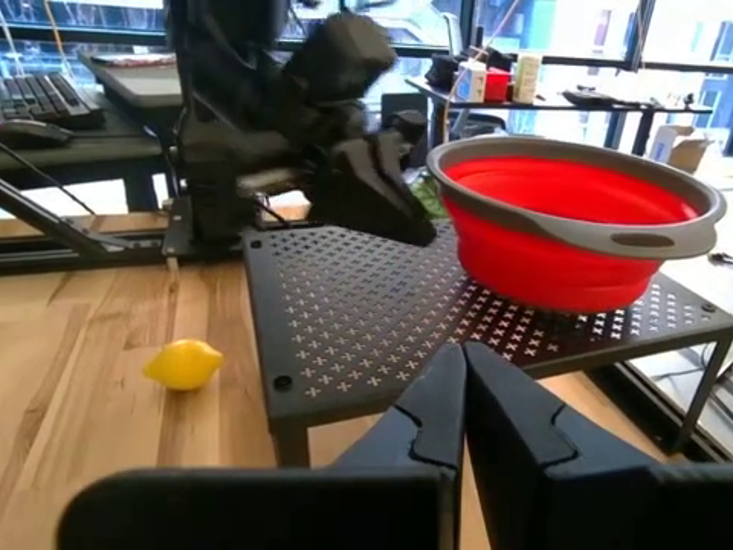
Operator: the yellow lemon broader than 100mm
1) Yes
2) No
Robot: 2) No
Operator: depth of the yellow lemon
1) 204mm
2) 421mm
Robot: 2) 421mm
